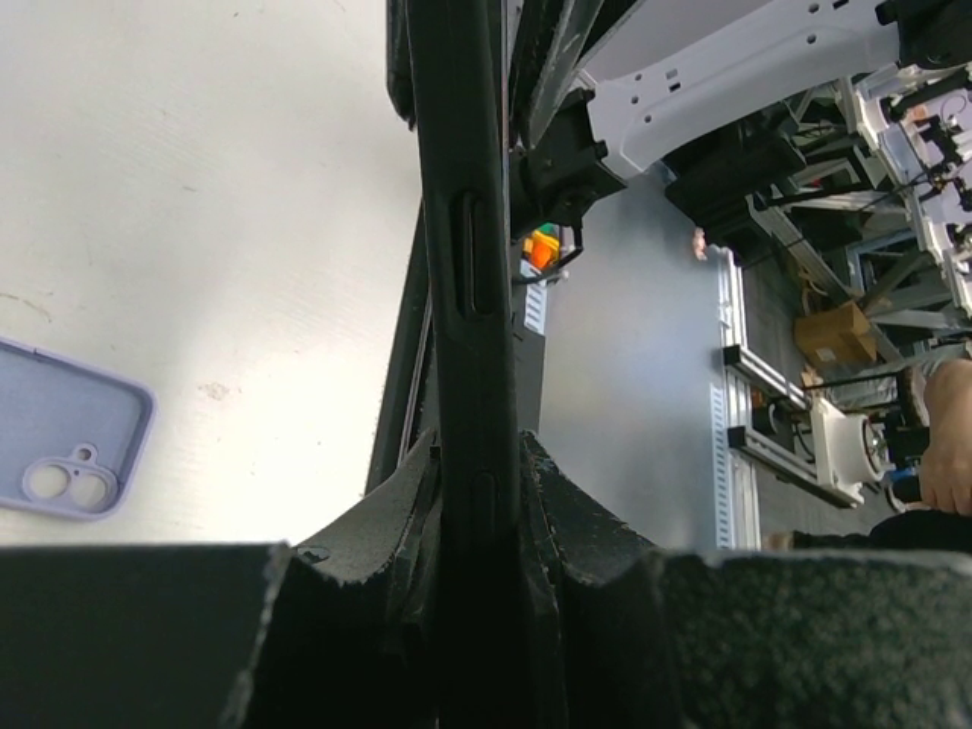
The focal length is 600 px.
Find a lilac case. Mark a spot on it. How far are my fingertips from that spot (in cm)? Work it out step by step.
Where the fingertips would meet: pixel (486, 442), depth ≈ 14.9 cm
Lilac case: pixel (76, 421), depth ≈ 30.3 cm
Forward = object depth - fingertip depth = 30.3 - 14.9 = 15.4 cm
Right of the fingertips ≈ -21.1 cm
Down from the fingertips ≈ 0.8 cm
Total distance = sqrt(forward^2 + right^2 + down^2) = sqrt(15.4^2 + (-21.1)^2 + 0.8^2) = 26.1 cm
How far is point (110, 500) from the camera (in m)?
0.306
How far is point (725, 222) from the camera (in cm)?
88.0
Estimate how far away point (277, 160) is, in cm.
43.6
